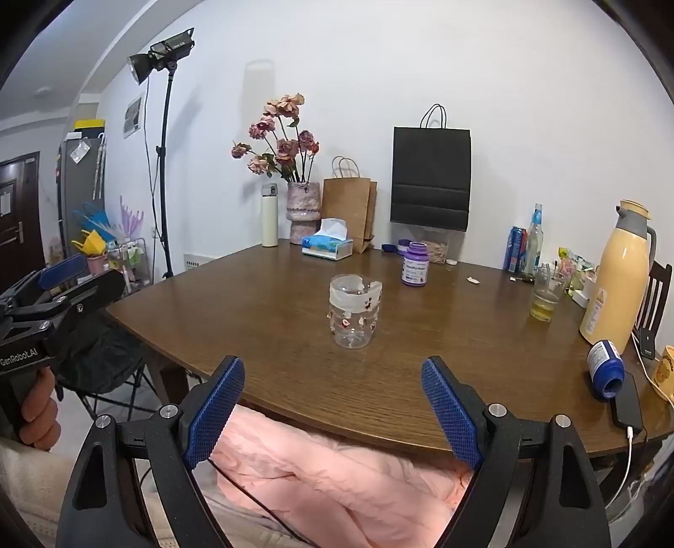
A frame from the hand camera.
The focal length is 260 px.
The depth of the spot at pixel (207, 213) minus the depth of the spot at pixel (467, 325) comes out to 80.8cm.
Of the two, the spot at pixel (336, 231) and the spot at pixel (341, 503), the farther is the spot at pixel (336, 231).
Measured from the camera, the spot at pixel (178, 355) is 31.3cm away.
The spot at pixel (307, 278) lies at roughly 62.2cm from the camera.
Measured in 3D, the distance from the spot at pixel (122, 336) to the spot at pixel (341, 503) is 113.0cm.
